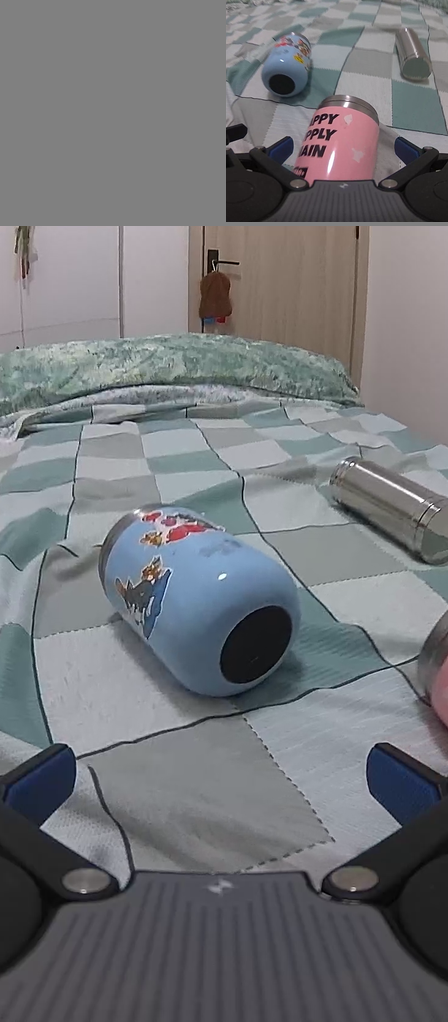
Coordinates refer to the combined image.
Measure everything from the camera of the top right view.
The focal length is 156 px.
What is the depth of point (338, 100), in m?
0.158
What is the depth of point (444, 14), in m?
0.601
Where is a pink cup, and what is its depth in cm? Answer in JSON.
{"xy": [342, 138], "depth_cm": 13.0}
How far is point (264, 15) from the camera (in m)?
0.597
